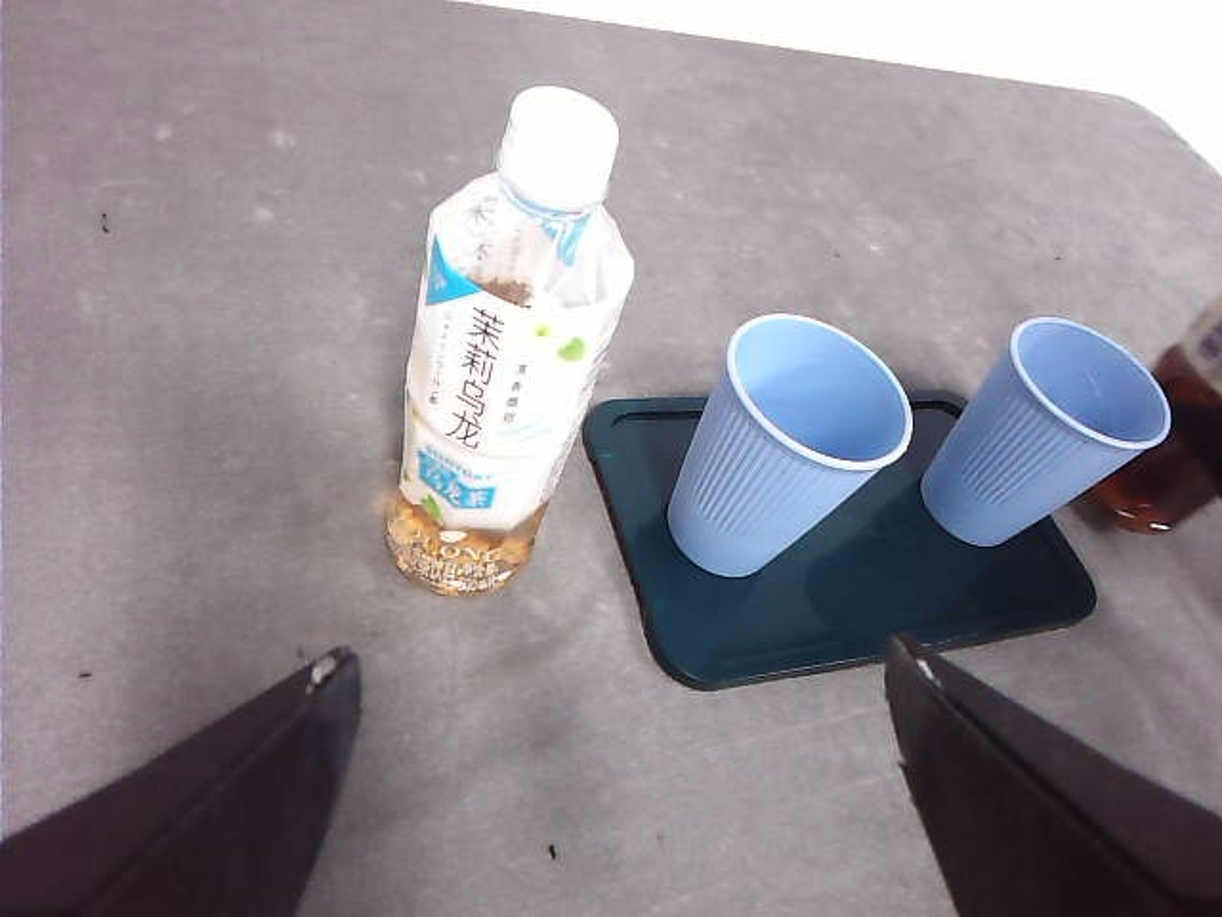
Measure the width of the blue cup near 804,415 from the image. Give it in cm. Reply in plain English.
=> The blue cup near 804,415: about 7.3 centimetres.
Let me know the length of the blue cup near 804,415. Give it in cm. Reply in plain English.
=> About 11.7 centimetres, I think.
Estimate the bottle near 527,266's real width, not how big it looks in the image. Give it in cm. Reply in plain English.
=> 5.9 centimetres wide.
